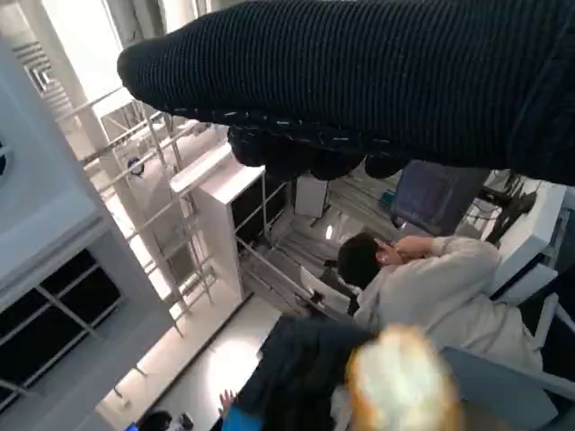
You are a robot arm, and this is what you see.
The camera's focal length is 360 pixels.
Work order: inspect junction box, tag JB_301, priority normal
Is the spot at <423, 24> located more distant from the camera compared to the spot at <455, 329>? Format: JSON Answer: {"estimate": false}
distance from camera to the spot at <449, 71>? Give it in centimeters. Format: JSON Answer: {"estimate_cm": 5.6}
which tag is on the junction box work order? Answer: JB_301
Find the distance between the glove near <376, 81> and the camera. Give it in centimeters. Format: JSON Answer: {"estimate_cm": 6.0}
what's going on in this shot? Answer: A tilted view of a bright indoor workspace with white railings, a dark ribbed glove across the top, a person in a light top with a hand near their face, and a blurry pale item at the bottom.
Give me the direct distance from the spot at <406, 279> to the glove near <376, 81>. Give it in centimeters. Format: JSON Answer: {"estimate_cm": 112.8}
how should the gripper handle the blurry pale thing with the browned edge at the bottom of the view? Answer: Hold it with a light, even grip, since it looks soft and could get squashed.
